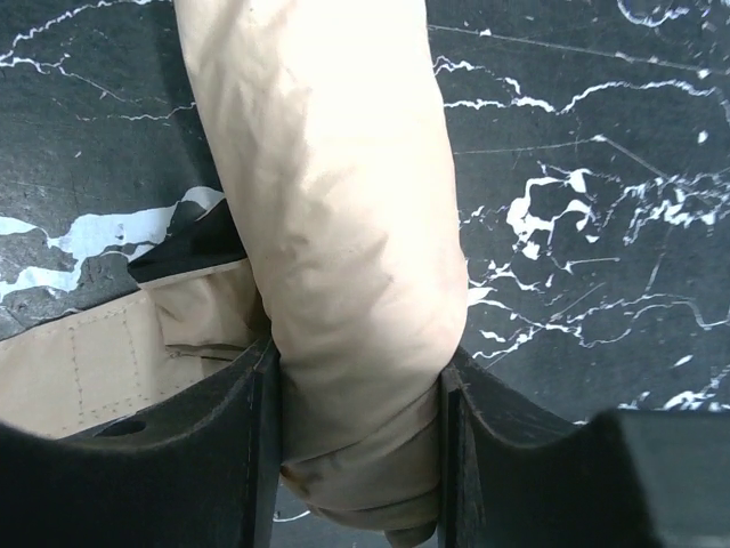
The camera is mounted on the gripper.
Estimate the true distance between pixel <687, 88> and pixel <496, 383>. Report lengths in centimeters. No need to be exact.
Approx. 19 centimeters.
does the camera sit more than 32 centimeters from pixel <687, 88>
No.
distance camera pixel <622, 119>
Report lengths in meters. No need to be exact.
Approx. 0.19 meters.
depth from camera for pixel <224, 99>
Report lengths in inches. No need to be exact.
Approx. 4 inches.
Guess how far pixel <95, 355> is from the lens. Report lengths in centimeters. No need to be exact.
Approx. 14 centimeters.
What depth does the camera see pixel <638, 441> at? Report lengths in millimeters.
Approx. 36 millimeters.
